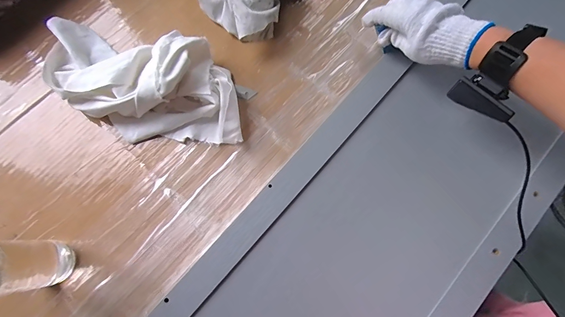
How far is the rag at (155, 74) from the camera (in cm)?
44.2
